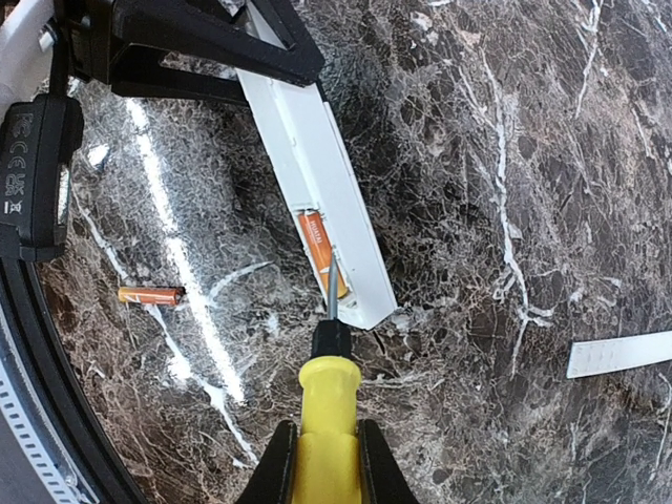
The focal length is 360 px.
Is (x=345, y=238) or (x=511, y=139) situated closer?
(x=345, y=238)

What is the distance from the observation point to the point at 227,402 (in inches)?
8.80

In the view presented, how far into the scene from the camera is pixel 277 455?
0.237 feet

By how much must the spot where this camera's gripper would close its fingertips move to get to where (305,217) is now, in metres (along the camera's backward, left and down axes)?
(-0.066, 0.010, -0.067)

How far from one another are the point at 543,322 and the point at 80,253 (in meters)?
0.333

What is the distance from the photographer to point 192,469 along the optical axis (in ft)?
0.749

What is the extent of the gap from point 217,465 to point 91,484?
0.455ft

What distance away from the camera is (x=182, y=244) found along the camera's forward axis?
215 mm

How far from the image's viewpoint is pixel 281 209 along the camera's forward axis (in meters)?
0.214

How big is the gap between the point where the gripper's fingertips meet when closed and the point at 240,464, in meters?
0.180

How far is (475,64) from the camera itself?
207mm

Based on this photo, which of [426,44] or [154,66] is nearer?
[154,66]

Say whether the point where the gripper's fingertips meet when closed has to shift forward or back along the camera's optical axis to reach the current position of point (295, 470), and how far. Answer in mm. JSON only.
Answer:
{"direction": "back", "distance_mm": 23}

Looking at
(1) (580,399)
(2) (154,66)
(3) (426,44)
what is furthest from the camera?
(1) (580,399)

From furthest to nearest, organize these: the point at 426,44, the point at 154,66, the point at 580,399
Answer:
1. the point at 580,399
2. the point at 426,44
3. the point at 154,66

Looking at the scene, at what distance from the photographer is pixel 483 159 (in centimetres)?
21.2

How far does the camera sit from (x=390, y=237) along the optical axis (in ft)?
0.708

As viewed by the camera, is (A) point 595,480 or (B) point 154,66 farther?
(A) point 595,480

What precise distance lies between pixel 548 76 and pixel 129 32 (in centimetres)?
26.2

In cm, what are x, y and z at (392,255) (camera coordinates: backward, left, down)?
(-21.7, -4.0, 0.2)

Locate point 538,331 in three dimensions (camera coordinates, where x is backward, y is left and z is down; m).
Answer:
(-0.222, -0.151, 0.056)

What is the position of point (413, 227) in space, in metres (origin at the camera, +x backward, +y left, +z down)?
(-0.215, -0.053, -0.016)

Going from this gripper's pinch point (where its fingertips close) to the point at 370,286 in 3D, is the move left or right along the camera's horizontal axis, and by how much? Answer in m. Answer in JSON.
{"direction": "right", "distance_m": 0.019}

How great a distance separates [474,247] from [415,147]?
7.3 centimetres

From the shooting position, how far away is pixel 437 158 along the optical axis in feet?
0.696

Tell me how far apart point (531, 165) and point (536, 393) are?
0.547ft

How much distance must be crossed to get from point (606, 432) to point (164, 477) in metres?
0.385
